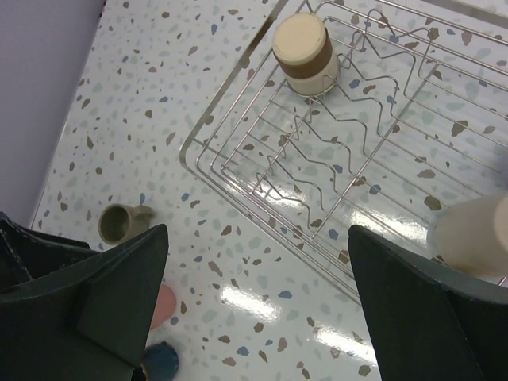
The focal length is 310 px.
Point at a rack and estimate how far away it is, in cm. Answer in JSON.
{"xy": [405, 142], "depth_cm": 41.1}
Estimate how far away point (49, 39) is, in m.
0.630
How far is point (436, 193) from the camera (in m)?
0.389
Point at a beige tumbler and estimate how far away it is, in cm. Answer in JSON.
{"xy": [471, 232], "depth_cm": 26.9}
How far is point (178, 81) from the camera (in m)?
0.561
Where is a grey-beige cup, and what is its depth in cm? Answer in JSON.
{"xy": [122, 222], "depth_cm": 53.5}
